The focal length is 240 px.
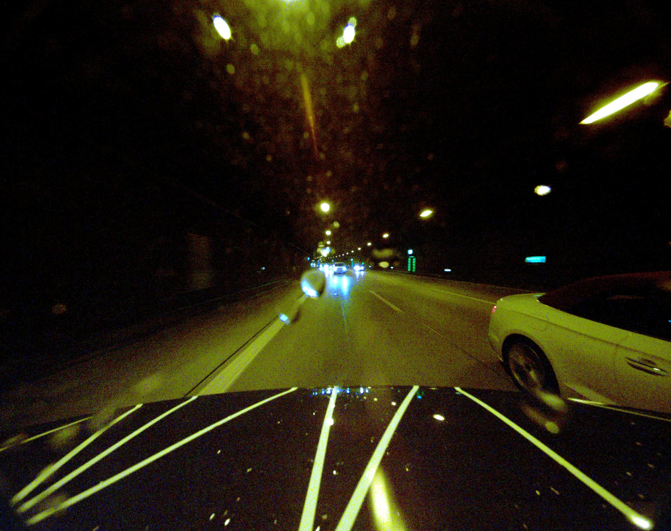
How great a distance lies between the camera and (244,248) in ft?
44.6

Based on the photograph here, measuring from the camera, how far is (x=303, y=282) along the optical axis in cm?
2379

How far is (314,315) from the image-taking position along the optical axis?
7.86 m

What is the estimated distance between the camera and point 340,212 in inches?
624

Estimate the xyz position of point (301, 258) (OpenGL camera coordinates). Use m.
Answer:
(-5.94, 1.60, -39.27)

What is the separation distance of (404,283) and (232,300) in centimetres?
1253

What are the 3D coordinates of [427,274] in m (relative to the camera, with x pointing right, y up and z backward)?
(10.15, -0.72, -26.39)

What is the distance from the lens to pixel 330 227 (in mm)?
22015

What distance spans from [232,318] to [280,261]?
15.1 metres

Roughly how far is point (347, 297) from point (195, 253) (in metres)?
6.92

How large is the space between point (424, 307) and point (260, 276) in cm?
1168

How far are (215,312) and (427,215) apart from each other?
13448 millimetres

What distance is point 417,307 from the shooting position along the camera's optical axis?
8.62 meters

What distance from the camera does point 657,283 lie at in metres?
7.90

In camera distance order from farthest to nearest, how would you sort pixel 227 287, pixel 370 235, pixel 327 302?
pixel 370 235
pixel 227 287
pixel 327 302

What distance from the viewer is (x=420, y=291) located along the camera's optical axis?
13.0 metres

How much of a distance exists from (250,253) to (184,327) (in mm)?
8418

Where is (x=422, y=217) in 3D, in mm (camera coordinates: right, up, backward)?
(6258, 3674, -17176)

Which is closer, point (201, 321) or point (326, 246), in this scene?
point (201, 321)

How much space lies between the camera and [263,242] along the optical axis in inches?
683

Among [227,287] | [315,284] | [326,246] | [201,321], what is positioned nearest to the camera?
[201,321]

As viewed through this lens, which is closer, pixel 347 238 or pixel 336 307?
pixel 336 307

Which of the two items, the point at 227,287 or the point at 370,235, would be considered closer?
the point at 227,287
